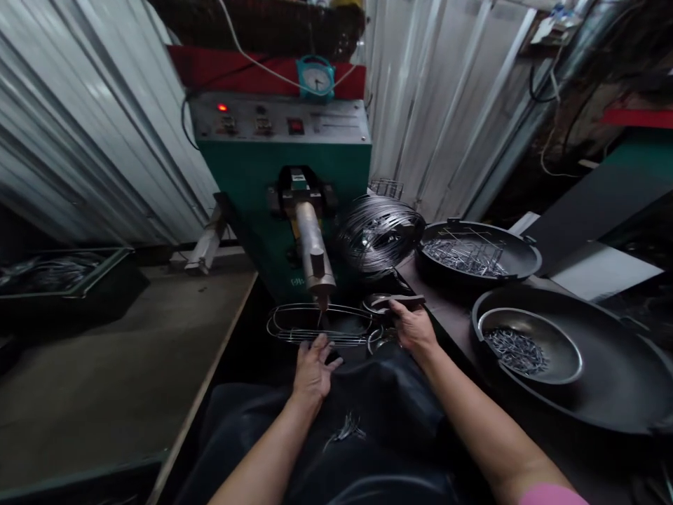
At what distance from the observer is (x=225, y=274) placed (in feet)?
4.883

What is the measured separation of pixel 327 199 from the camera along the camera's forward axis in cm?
54.8

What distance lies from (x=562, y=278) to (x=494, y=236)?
3.924 ft

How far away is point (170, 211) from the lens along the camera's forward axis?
1.245 m

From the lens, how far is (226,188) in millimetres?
545

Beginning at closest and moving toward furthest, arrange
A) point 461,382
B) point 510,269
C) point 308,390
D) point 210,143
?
point 461,382, point 308,390, point 210,143, point 510,269

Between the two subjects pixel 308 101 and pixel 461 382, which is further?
pixel 308 101

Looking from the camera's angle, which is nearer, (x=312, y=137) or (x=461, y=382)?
(x=461, y=382)

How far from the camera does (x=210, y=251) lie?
483 millimetres

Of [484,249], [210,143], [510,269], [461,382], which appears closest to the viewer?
[461,382]

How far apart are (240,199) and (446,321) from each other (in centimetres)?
68.6

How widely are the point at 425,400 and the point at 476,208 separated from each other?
168.5 cm

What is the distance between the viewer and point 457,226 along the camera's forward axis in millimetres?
790

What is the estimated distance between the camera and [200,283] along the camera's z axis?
1467 mm

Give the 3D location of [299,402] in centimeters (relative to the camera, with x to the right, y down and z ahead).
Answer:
(-5.1, 28.7, 32.3)

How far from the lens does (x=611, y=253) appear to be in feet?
3.677

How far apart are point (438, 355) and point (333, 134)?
60.6cm

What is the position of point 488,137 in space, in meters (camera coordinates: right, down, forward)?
(0.857, -0.858, 1.163)

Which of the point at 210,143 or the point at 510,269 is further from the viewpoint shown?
the point at 510,269

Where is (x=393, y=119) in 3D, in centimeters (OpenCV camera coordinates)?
(26.7, -80.8, 101.3)

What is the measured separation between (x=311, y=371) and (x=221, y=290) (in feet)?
4.014

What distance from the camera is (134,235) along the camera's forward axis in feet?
4.411

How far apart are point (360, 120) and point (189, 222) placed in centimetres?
116.3
